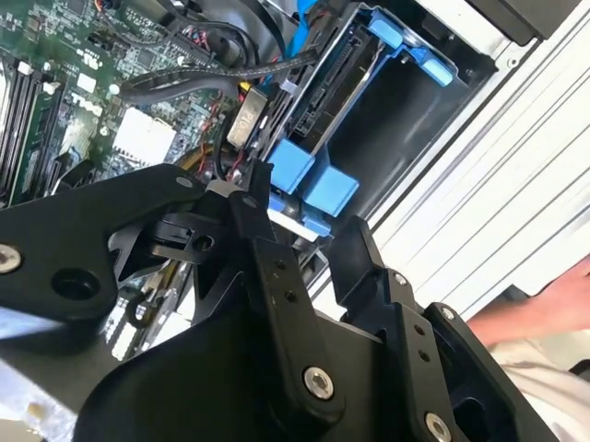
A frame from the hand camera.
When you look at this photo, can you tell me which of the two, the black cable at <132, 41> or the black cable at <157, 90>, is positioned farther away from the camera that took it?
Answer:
The black cable at <132, 41>.
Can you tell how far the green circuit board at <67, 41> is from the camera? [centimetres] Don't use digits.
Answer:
Twenty-nine centimetres.
